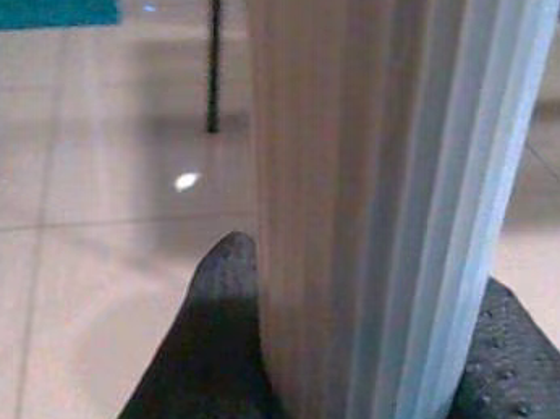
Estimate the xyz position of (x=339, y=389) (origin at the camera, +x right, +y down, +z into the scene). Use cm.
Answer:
(0.5, 1.7, 6.1)

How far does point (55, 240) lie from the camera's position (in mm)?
1135

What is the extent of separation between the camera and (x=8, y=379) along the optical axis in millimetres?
918

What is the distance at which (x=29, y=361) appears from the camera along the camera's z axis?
944 millimetres

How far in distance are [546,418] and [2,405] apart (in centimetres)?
95.2

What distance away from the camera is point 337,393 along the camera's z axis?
61mm

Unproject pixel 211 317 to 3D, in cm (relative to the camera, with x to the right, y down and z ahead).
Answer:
(-0.7, 1.2, 7.1)

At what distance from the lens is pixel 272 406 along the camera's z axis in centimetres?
6.8

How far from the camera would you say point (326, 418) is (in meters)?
0.064

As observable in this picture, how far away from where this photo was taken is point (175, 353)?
0.068m

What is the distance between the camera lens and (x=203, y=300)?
0.075 m

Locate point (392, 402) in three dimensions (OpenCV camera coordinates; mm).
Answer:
(10, 18, 61)

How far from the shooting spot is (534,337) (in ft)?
0.226
